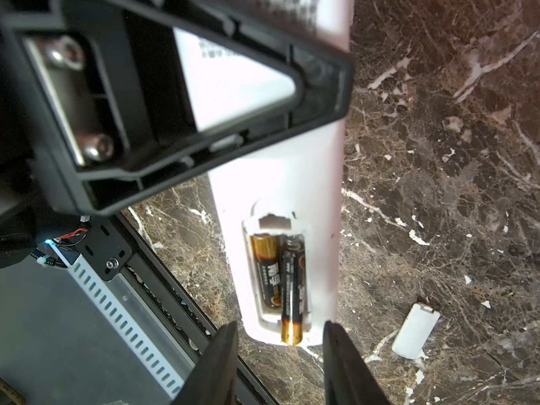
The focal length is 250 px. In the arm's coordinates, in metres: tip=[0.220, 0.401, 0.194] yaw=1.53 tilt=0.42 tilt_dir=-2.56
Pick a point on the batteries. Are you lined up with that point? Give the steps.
Batteries: at (293, 284)
Where the gripper would land: (284, 315)
Gap right in the image ≈ 0.004 m
Gap up in the image ≈ 0.014 m
Image right, in the arm's axes = (cos(yaw), sin(yaw)) = (cos(1.53), sin(1.53)) = (0.041, 0.999)
Image up, in the arm's axes = (-sin(yaw), cos(yaw)) = (-0.999, 0.041)
Move = gap right × image right + gap up × image up = 0.004 × (0.041, 0.999) + 0.014 × (-0.999, 0.041) = (-0.014, 0.005) m
New position = tip + move = (0.220, 0.401) + (-0.014, 0.005) = (0.206, 0.406) m
Length of the move = √((-0.014)² + 0.005²) = 0.015 m
Lined up (within 0.02 m)? 0.015 < 0.02, so yes
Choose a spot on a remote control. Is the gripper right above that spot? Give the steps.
Remote control: at (314, 178)
Where the gripper would land: (284, 315)
Gap right in the image ≈ 0.014 m
Gap up in the image ≈ 0.056 m
Image right, in the arm's axes = (cos(yaw), sin(yaw)) = (cos(1.53), sin(1.53)) = (0.041, 0.999)
Image up, in the arm's axes = (-sin(yaw), cos(yaw)) = (-0.999, 0.041)
Move = gap right × image right + gap up × image up = 0.014 × (0.041, 0.999) + 0.056 × (-0.999, 0.041) = (-0.055, 0.016) m
New position = tip + move = (0.220, 0.401) + (-0.055, 0.016) = (0.165, 0.417) m
Length of the move = √((-0.055)² + 0.016²) = 0.057 m
Lined up (within 0.02 m)? 0.057 ≥ 0.02, so no
